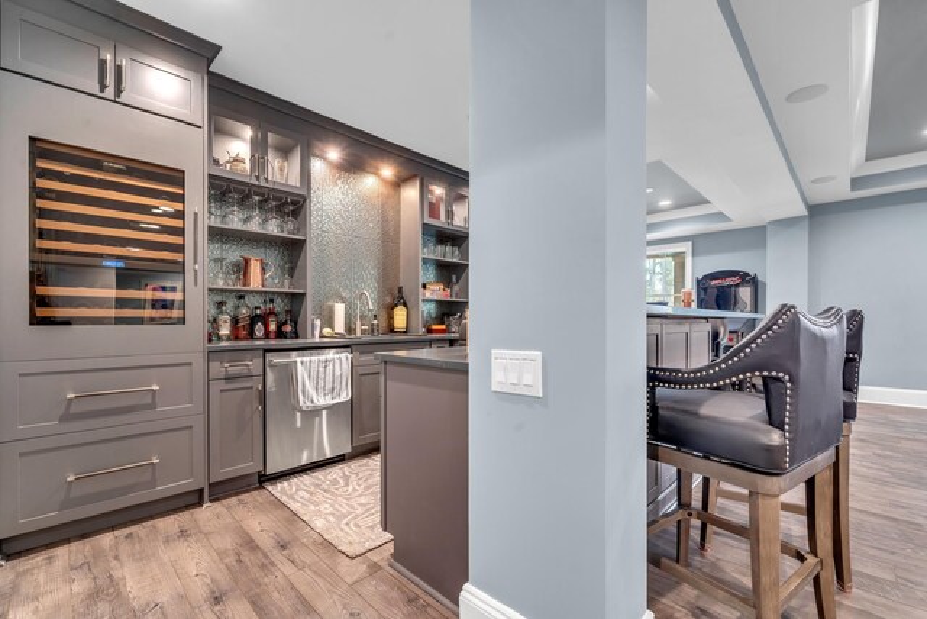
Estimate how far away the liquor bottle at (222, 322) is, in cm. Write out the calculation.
Edge pixels: (223, 300), (223, 341)
Physical size: about 29.9 cm
Size in the image = 341 - 300 = 41 px
Focal length: about 410 px
Depth = focal length * physical size / size in the image = 410 * 29.9 / 41 = 299.0 cm
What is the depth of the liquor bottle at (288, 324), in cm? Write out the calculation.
Edge pixels: (287, 309), (288, 339)
Physical size: about 23.5 cm
Size in the image = sqrt((288 - 287)^2 + (339 - 309)^2) = 30 px
Depth = focal length * physical size / size in the image = 410 * 23.5 / 30 = 321.2 cm
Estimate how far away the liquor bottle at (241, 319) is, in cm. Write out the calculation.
Edge pixels: (242, 294), (240, 339)
Physical size: about 34.6 cm
Size in the image = sqrt((242 - 240)^2 + (339 - 294)^2) = 45 px
Depth = focal length * physical size / size in the image = 410 * 34.6 / 45 = 315.2 cm
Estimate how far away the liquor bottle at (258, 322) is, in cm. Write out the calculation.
Edge pixels: (258, 305), (257, 339)
Physical size: about 25.9 cm
Size in the image = sqrt((258 - 257)^2 + (339 - 305)^2) = 34 px
Depth = focal length * physical size / size in the image = 410 * 25.9 / 34 = 312.3 cm
